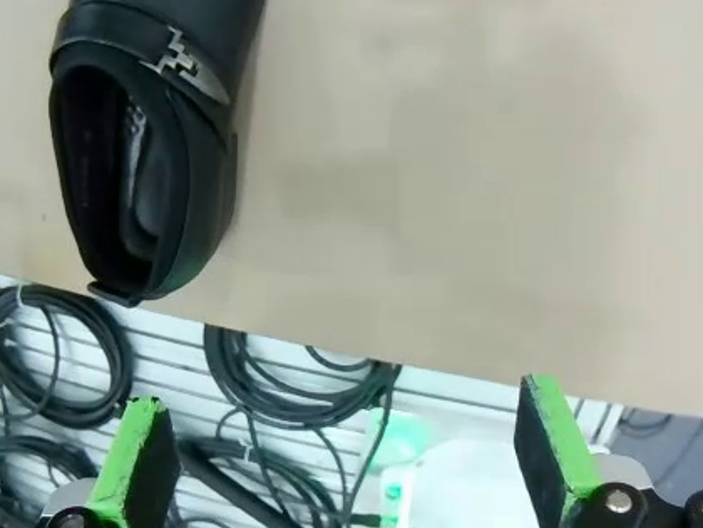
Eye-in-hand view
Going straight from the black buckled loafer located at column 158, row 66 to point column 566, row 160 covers 21.2 cm.
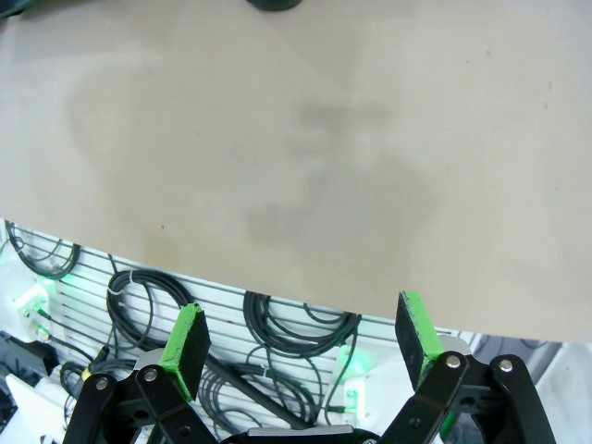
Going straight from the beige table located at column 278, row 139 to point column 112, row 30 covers 23.6 cm.
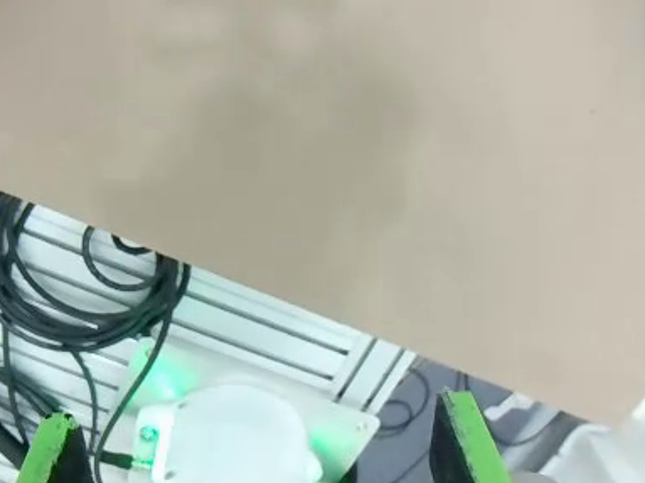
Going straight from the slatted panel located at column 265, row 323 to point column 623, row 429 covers 128.3 cm.
